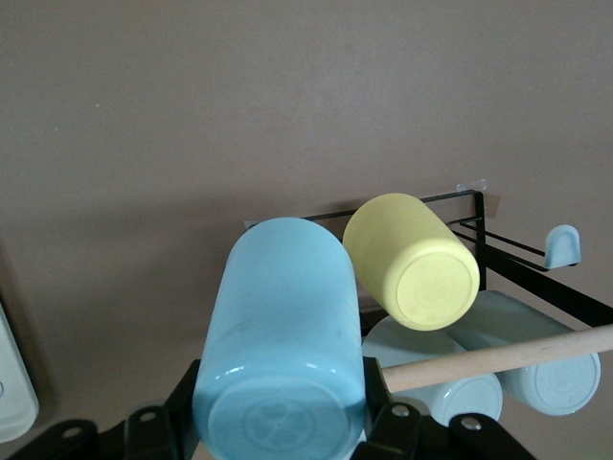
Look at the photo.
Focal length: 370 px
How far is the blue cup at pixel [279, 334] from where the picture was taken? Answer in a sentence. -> In camera coordinates, the blue cup at pixel [279, 334] has a depth of 0.120 m.
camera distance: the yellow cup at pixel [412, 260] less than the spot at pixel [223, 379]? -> no
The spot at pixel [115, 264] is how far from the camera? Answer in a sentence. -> The estimated depth of the spot at pixel [115, 264] from the camera is 0.342 m.
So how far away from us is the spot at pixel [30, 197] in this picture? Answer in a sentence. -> The camera is separated from the spot at pixel [30, 197] by 0.320 m.
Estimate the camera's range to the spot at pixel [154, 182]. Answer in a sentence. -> Looking through the camera, the spot at pixel [154, 182] is about 0.330 m away.
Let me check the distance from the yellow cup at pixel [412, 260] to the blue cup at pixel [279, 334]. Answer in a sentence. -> The yellow cup at pixel [412, 260] and the blue cup at pixel [279, 334] sit about 0.102 m from each other.
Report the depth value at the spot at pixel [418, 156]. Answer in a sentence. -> The image puts the spot at pixel [418, 156] at a depth of 0.354 m.
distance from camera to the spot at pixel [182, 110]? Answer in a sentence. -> The spot at pixel [182, 110] sits 0.319 m from the camera.
